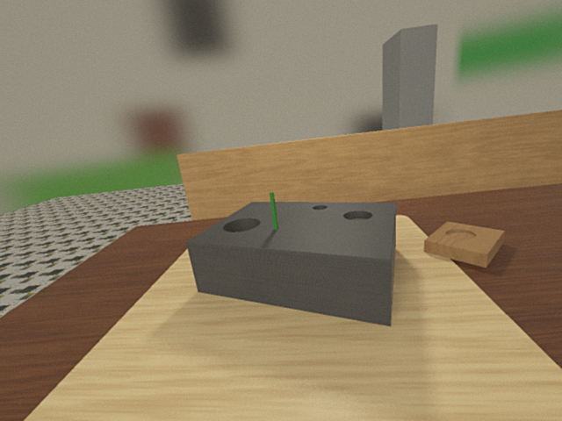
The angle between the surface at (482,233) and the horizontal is 0°.
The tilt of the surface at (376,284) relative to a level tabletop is 90°.
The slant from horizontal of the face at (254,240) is 0°.
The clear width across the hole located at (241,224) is 4 cm.
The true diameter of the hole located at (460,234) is 3 cm.
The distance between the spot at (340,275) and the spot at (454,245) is 15 cm.
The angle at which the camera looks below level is 18°.
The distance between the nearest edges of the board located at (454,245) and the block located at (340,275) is 3 cm.
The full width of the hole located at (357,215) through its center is 3 cm.
